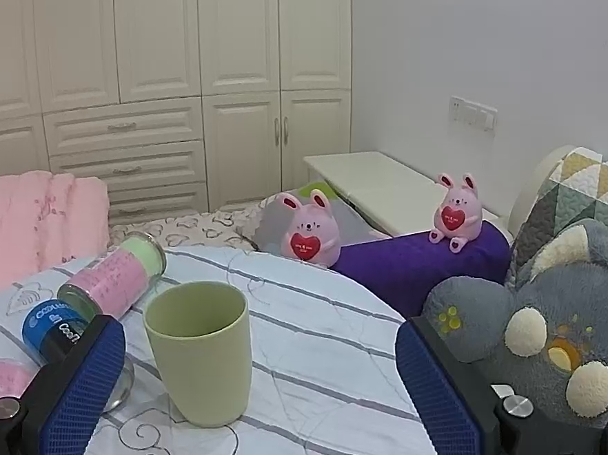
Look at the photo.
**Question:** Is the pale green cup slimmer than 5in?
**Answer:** Yes

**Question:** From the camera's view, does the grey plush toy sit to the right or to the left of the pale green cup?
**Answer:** Right

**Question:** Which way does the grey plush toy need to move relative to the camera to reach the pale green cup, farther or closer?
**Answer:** Closer

